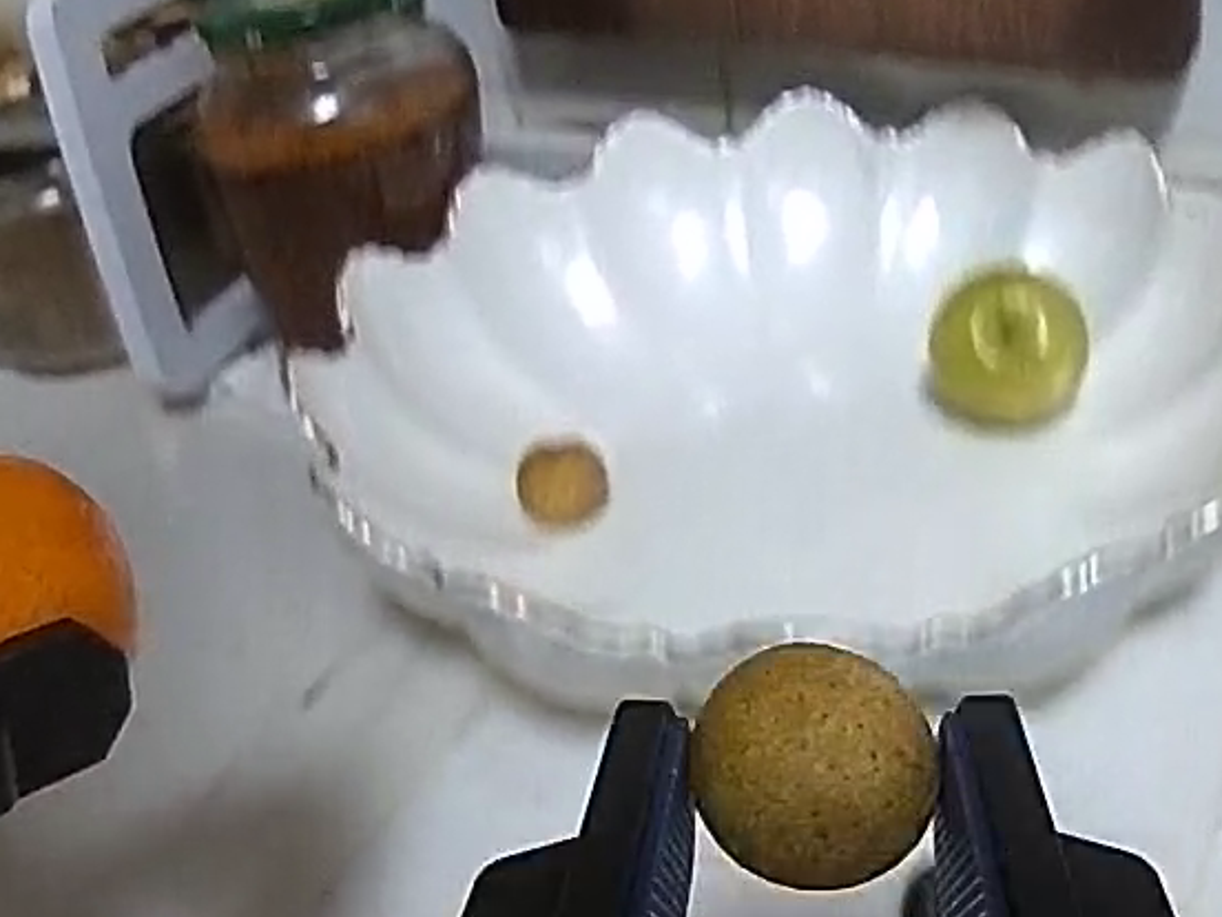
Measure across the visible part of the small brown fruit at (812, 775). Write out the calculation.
Real size: about 2.3 cm
Edges: (812, 643), (812, 893)
Size in pixels = 893 - 643 = 250 px
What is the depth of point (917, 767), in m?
0.116
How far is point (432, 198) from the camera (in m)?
0.443
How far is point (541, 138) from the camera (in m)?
0.567
